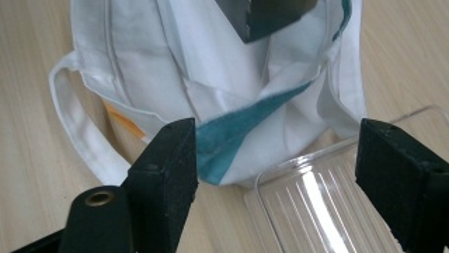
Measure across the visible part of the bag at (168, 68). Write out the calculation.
True span ≈ 27.0 cm
Opposite edges: (54, 68), (359, 68)
Apparent span = 359 − 54 = 305 px
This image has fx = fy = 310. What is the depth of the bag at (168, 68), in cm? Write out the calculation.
Depth = focal length × true span ÷ apparent span = 310 × 27.0 ÷ 305 = 27.4 cm
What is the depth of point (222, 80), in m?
0.291
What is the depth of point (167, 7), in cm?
30.8
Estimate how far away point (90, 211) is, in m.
0.062
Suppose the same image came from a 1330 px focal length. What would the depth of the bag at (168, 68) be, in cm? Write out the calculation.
Depth = focal length × true span ÷ apparent span = 1330 × 27.0 ÷ 305 = 117.7 cm
